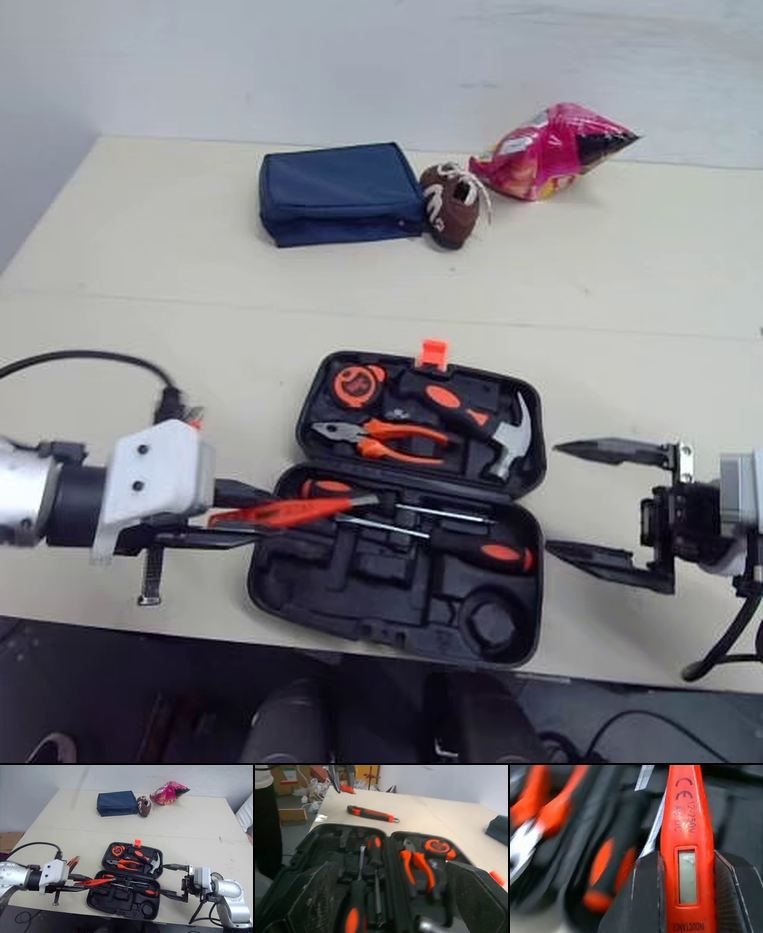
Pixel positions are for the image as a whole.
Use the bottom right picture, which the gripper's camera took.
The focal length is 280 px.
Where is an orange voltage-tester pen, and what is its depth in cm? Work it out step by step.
Pixel: (688, 834)
Edges: (662, 869), (713, 867)
Size in pixels = √((713 − 662)² + (869 − 867)²) = 51 px
Physical size ≈ 1.6 cm
Distance from the camera = focal length × physical size ÷ size in pixels = 280 × 1.6 ÷ 51 = 8.8 cm
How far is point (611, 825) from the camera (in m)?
0.171
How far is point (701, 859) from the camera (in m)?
0.087
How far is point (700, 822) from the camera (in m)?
0.092
